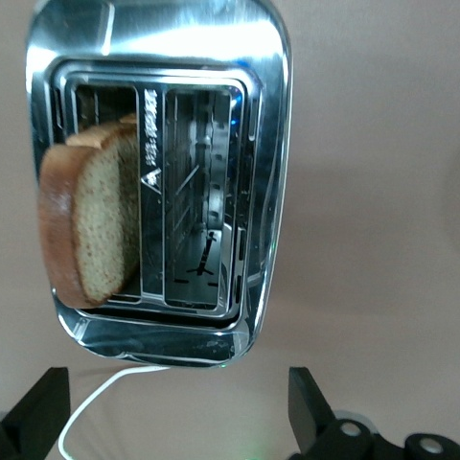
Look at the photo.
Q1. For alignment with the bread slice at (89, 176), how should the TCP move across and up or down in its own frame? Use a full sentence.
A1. The sideways and vertical offset from the gripper's axis to the bread slice at (89, 176) is 2.0 inches to the left and 3.5 inches up.

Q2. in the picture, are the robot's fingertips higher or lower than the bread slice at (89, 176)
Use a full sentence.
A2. The robot's fingertips are lower in the picture.

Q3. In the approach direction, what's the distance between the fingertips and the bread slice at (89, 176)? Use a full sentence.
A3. In the gripper's forward direction, the gap from the tips to the bread slice measures 1.5 inches.

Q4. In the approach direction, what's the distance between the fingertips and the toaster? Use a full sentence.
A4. In the gripper's forward direction, the gap from the tips to the toaster measures 1.7 inches.

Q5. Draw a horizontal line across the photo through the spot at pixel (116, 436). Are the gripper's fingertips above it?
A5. Yes.

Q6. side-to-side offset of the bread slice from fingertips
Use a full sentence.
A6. Laterally, the bread slice lies away from the gripper tips by 2.0 inches to the left.

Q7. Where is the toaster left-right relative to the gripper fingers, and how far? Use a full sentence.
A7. Laterally, the toaster lies away from the gripper tips by 0.3 inches to the right.

